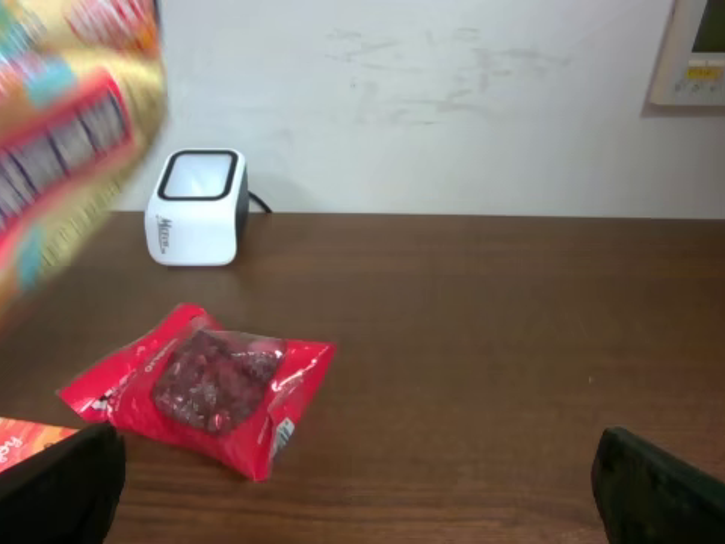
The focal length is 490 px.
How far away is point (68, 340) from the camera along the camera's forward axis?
15.43 inches

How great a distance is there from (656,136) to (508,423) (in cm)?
43.7

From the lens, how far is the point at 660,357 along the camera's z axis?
1.265 feet

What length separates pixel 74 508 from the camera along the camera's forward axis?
79 millimetres

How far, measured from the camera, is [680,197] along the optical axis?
24.12 inches

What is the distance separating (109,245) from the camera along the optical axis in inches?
21.34

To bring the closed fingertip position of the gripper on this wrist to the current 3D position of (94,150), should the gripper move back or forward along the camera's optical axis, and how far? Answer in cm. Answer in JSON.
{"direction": "forward", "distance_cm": 11.1}

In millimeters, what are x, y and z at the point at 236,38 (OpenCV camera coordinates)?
(-136, -252, 524)

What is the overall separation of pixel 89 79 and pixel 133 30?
0.028 metres

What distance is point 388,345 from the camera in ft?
1.295

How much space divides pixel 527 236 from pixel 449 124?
0.524ft

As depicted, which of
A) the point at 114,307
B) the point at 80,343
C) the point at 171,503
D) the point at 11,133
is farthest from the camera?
the point at 114,307

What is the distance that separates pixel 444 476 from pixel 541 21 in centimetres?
46.5

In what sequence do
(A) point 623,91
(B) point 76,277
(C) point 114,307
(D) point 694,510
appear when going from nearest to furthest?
(D) point 694,510 → (C) point 114,307 → (B) point 76,277 → (A) point 623,91

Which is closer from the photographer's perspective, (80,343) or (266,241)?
(80,343)

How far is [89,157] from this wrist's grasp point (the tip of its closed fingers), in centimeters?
18.0

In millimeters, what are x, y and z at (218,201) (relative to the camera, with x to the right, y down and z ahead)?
(-144, -70, 486)

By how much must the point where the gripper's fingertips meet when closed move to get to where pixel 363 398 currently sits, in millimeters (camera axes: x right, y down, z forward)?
(2, 53, 248)

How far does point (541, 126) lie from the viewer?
1.865ft

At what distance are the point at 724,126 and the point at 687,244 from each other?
5.61 inches

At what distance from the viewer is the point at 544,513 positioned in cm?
26.7

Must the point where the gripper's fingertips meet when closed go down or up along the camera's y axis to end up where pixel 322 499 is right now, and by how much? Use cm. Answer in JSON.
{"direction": "down", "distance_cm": 9.2}

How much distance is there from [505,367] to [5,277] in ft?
1.040

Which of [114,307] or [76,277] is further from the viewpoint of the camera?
[76,277]

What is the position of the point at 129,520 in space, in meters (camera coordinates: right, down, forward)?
(-0.125, 0.133, 0.259)

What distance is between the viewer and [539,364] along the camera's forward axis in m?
0.375
